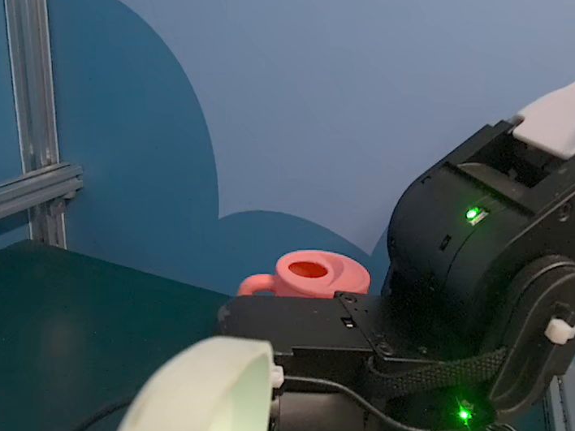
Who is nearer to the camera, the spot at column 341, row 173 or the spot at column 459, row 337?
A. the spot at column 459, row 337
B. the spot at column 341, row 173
A
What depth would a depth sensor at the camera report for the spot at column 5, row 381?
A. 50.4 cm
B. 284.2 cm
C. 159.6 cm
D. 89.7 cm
A
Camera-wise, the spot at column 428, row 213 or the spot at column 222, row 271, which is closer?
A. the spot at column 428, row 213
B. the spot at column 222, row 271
A
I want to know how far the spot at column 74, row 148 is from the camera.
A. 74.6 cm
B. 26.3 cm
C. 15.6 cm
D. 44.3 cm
A
